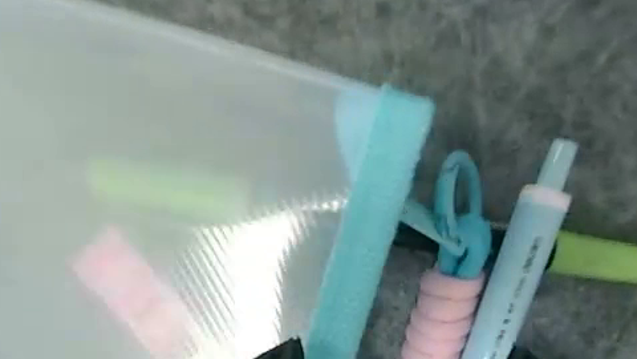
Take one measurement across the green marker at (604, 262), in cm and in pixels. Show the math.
Physical span ≈ 1.0 cm
Opposite edges: (601, 280), (609, 239)
Span in the image = √((609 - 601)² + (280 - 239)²) = 42 px
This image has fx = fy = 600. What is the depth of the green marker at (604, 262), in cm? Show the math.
Distance = focal length · physical span / span in the image = 600 · 1.0 / 42 = 14.3 cm
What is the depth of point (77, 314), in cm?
17.0
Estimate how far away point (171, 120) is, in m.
0.156
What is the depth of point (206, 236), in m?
0.162
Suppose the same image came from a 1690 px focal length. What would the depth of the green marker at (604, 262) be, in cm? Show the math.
Distance = focal length · physical span / span in the image = 1690 · 1.0 / 42 = 40.2 cm
